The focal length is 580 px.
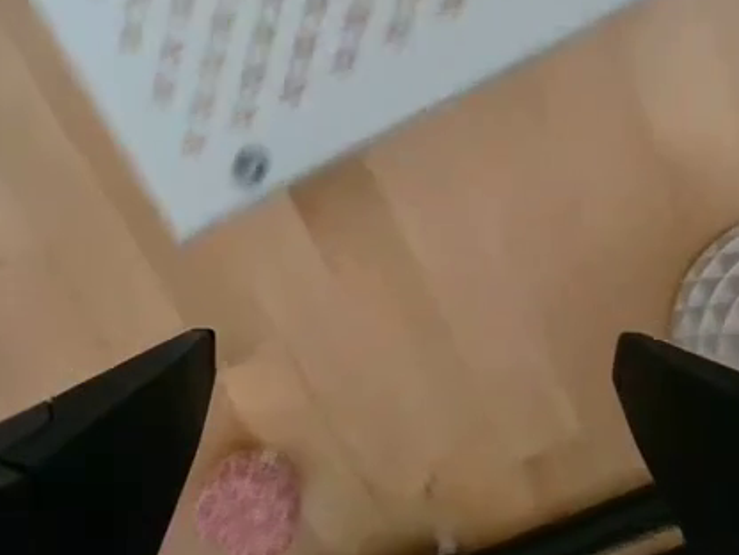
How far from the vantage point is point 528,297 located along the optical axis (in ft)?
1.103

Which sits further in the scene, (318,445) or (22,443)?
(318,445)

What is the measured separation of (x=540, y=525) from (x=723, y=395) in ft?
1.125

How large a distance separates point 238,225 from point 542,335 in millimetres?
189

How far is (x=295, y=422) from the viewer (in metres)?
0.363

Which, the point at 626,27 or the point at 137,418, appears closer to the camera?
the point at 137,418

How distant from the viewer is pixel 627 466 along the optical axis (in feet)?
1.212

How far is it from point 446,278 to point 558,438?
0.129 metres

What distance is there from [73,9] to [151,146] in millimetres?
40

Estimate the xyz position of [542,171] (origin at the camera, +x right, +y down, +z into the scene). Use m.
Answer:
(0.095, -0.058, 0.314)

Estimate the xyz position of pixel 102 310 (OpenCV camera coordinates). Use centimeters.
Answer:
(-15.9, 1.9, 34.1)

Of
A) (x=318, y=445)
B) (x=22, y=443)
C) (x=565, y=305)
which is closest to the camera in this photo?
(x=22, y=443)

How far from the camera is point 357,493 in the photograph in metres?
0.378

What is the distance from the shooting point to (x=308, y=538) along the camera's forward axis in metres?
0.389

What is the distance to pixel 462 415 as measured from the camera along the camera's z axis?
1.182 ft

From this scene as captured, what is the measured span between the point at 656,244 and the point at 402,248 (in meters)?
0.144

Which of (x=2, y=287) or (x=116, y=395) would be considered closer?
(x=116, y=395)

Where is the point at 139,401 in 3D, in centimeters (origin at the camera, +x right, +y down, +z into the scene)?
(-3.1, 1.7, 7.9)

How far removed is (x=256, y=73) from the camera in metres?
0.154

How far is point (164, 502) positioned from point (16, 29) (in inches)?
11.95

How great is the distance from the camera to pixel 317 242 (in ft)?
1.076

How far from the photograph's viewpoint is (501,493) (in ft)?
1.238

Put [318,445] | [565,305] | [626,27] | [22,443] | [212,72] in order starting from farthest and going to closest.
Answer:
[318,445] > [565,305] > [626,27] > [212,72] > [22,443]
